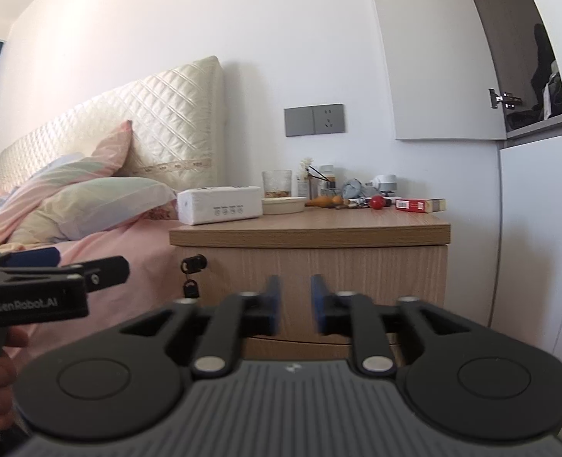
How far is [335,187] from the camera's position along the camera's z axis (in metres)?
0.717

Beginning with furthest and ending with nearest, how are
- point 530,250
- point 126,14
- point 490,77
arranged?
point 126,14 > point 490,77 > point 530,250

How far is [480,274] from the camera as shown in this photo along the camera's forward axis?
2.316 feet

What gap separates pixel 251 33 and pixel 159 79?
330 millimetres

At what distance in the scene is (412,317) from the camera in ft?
0.251

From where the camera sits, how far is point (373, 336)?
0.225 ft

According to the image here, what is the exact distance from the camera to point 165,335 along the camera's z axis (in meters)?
0.069

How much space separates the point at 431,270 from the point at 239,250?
25.9 cm

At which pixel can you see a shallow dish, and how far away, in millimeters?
(283, 205), 576 millimeters

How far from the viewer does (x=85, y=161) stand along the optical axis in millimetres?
617

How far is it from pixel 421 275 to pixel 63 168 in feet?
2.489

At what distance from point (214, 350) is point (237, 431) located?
0.026 meters

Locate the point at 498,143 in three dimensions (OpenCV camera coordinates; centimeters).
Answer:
(63.0, -23.8, 62.8)

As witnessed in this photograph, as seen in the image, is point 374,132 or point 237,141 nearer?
point 374,132

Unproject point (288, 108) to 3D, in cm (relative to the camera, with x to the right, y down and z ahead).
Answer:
(2.1, -34.8, 78.7)

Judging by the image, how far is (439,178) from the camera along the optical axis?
27.73 inches

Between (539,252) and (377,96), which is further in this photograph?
(377,96)

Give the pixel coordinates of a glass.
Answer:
(276,184)

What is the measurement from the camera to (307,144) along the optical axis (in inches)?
31.12
